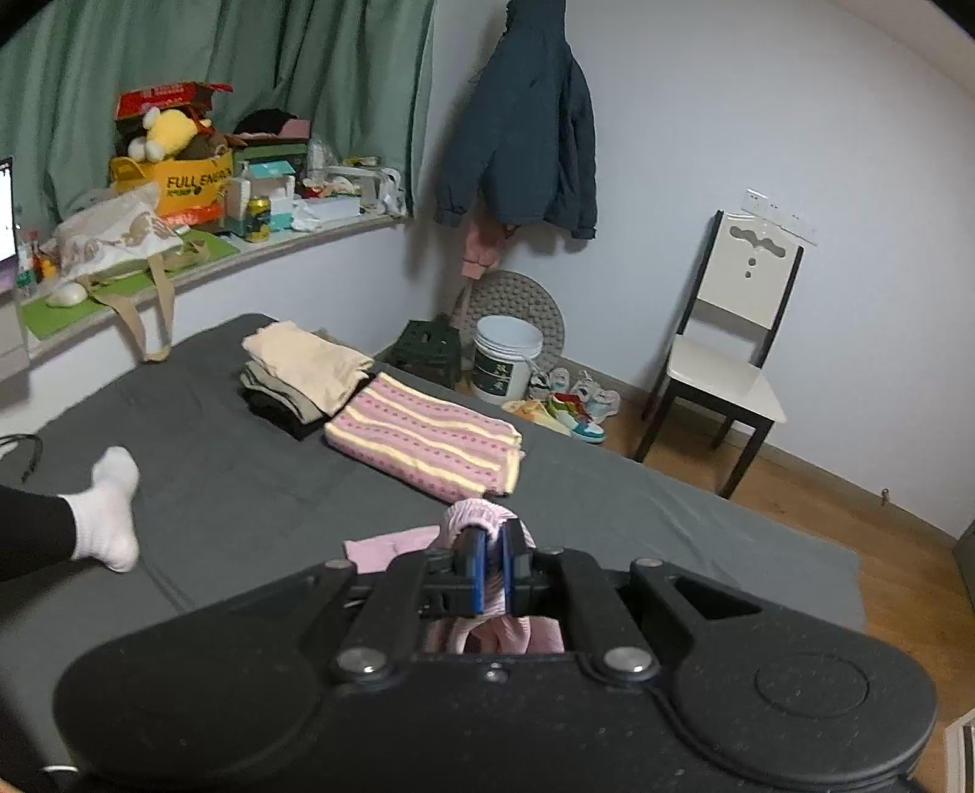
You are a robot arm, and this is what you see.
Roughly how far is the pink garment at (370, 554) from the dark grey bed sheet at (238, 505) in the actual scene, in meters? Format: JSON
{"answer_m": 0.211}
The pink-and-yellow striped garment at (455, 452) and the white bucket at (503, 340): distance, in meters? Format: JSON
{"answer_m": 1.020}
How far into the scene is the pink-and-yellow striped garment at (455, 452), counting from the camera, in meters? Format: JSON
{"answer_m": 0.666}
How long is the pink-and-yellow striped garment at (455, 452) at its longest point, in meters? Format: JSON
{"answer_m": 0.300}
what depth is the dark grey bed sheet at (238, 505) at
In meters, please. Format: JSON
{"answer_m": 0.557}
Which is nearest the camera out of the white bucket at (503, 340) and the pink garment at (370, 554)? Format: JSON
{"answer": "pink garment"}
